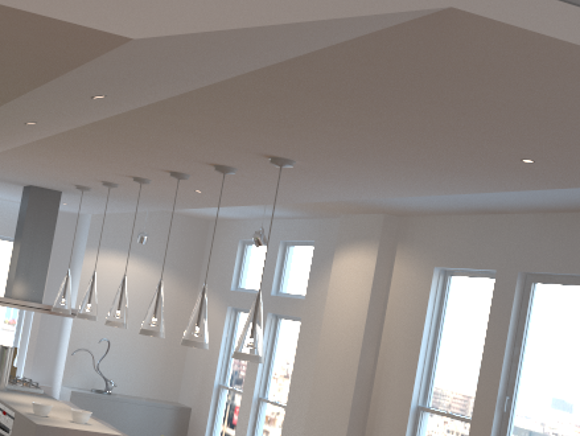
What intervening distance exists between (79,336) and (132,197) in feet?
10.6

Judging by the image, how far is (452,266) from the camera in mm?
8269

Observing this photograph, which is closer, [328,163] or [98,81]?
[98,81]

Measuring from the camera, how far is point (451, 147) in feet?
15.2

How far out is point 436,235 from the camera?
8.53 metres

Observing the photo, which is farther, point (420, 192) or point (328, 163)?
point (420, 192)

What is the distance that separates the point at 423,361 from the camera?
8.42 metres

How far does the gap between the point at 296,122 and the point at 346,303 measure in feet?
15.6

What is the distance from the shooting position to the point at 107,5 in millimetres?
2426

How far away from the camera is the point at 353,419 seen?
8880 mm

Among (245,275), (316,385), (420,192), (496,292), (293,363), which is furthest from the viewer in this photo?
(245,275)

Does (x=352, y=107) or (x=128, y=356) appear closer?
(x=352, y=107)

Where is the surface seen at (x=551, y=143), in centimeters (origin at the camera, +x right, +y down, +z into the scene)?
(91, -26, 423)

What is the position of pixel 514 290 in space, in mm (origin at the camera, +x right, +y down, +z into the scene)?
(1419, 462, 7589)

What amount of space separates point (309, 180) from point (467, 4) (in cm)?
355

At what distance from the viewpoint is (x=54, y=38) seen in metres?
2.57

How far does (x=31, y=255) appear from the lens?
9.63 m

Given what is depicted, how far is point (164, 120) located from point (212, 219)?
7.26 m

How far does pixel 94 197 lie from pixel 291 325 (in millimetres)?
2170

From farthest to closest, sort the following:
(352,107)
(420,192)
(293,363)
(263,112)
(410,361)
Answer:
(293,363) > (410,361) > (420,192) > (263,112) > (352,107)

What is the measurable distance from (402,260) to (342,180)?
2877mm

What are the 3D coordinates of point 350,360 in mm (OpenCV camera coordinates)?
(463, 1091, 9024)

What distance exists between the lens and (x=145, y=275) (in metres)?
12.3
